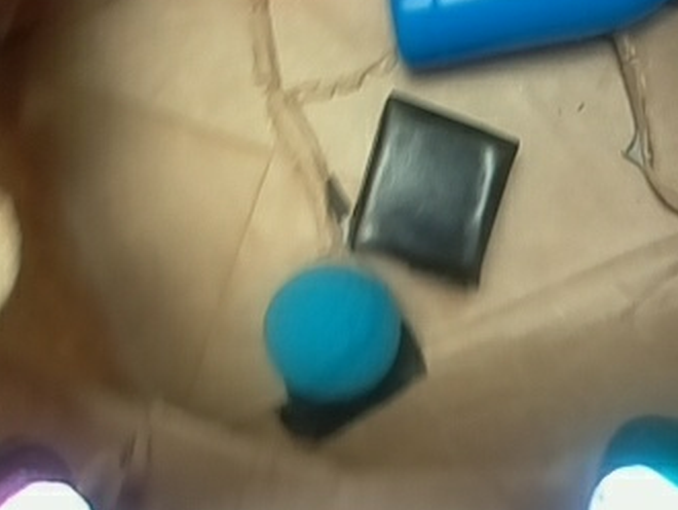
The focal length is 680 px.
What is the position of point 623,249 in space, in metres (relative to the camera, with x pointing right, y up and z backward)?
(0.092, 0.002, -0.220)

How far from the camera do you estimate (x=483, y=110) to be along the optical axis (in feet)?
0.72

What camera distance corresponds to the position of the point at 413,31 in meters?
0.19

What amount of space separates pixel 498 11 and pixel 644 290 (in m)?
0.10

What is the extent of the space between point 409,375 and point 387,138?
7.9 centimetres

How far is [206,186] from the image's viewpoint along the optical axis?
0.23 m

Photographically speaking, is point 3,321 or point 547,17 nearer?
point 3,321

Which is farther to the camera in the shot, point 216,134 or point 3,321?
point 216,134

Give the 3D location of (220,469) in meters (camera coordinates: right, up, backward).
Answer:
(-0.023, -0.041, -0.130)

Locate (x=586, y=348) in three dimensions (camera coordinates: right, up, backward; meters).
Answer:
(0.079, -0.030, -0.219)

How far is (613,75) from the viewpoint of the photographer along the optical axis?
0.708 ft

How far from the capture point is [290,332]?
19.3 centimetres

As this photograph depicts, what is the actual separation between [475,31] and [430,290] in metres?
0.08

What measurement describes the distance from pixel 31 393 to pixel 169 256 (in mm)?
100

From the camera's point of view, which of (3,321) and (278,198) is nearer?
(3,321)

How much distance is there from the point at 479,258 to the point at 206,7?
4.80 inches

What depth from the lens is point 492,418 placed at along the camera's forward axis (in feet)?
0.70

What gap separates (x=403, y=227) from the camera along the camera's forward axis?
0.20 meters

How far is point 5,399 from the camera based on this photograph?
0.13 metres

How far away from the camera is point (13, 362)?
5.39 inches

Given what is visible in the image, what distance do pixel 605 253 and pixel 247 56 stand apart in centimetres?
13.4
